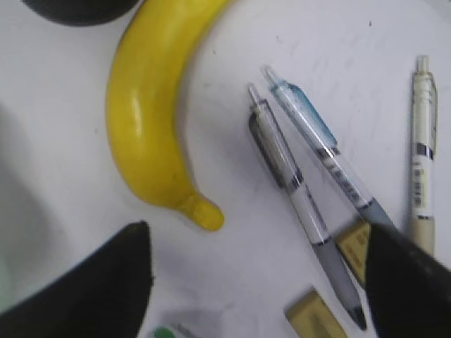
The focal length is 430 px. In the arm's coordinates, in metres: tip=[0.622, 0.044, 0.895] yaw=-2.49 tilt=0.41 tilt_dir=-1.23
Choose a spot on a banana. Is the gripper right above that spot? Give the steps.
Banana: at (159, 92)
Going straight down, the gripper lands at: (225, 205)
Error right in the picture ≈ -0.034 m
Error up in the picture ≈ 0.059 m
Picture right, in the arm's axes = (cos(yaw), sin(yaw)) = (cos(-2.49), sin(-2.49)) = (-0.795, -0.606)
Picture up, in the arm's axes = (-sin(yaw), cos(yaw)) = (0.606, -0.795)
Move = error right × picture right + error up × picture up = -0.034 × (-0.795, -0.606) + 0.059 × (0.606, -0.795) = (0.063, -0.026) m
New position = tip + move = (0.622, 0.044) + (0.063, -0.026) = (0.685, 0.018) m
Length of the move = √(0.063² + (-0.026)²) = 0.068 m
Lined up (within 0.02 m)? 0.068 ≥ 0.02, so no
